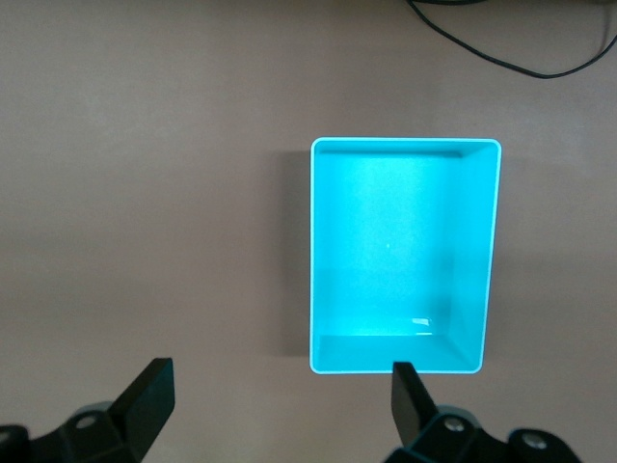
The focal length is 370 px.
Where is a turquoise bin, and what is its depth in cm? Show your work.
Pixel: (403, 207)
Opposite edges: (311, 255), (490, 257)
Span in pixels = sqrt((490 - 311)^2 + (257 - 255)^2) = 179 px
Real span: about 25.7 cm
Depth = focal length * real span / span in pixels = 370 * 25.7 / 179 = 53.1 cm
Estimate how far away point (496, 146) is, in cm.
46.1
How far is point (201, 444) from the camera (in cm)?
65.1
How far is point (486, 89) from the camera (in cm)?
55.0
